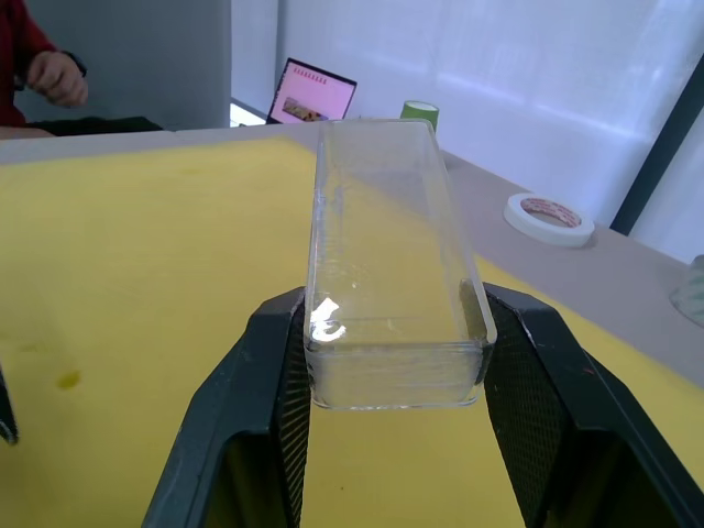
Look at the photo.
distance camera the spot at pixel <584, 384>
Measure in meters. Format: JSON

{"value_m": 0.062}

How far off is the spot at pixel <276, 459> from whoever took this picture, in meters? Format: JSON

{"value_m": 0.060}

depth from camera for the spot at pixel <560, 209>
Measure in meters. Format: JSON

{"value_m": 0.560}

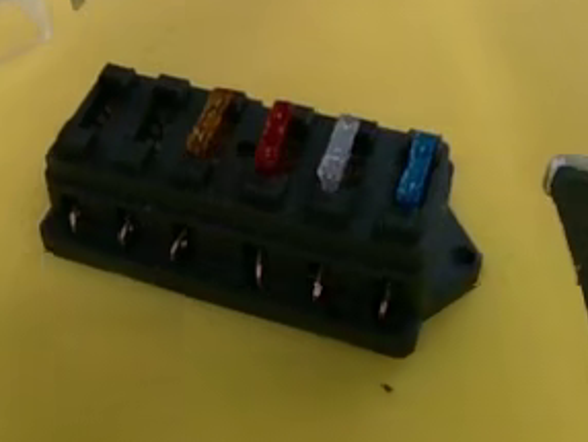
distance camera the spot at pixel <309, 276>
Measure in meters. Format: JSON

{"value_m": 0.192}

How far off is the spot at pixel <480, 286> from whoever took this picture, in meters? Format: JSON

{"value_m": 0.209}

depth from camera for the spot at pixel <196, 352>
Measure in meters. Format: JSON

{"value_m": 0.197}

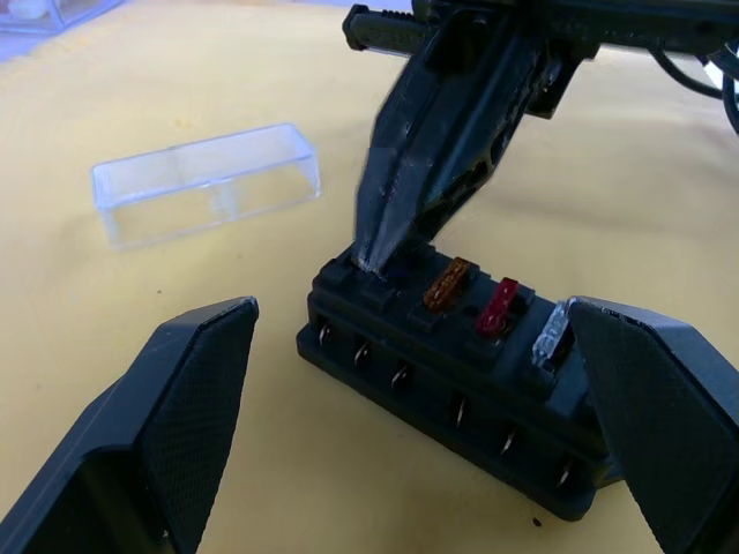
distance camera the amber fuse near <449, 284>
Measure in meters. Format: JSON

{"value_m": 0.138}

How far off is the red fuse near <499, 307> from whoever took this picture, in meters? Format: JSON

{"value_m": 0.132}

depth from camera for the spot at pixel <508, 27>
Measure in meters. Format: JSON

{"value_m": 0.116}

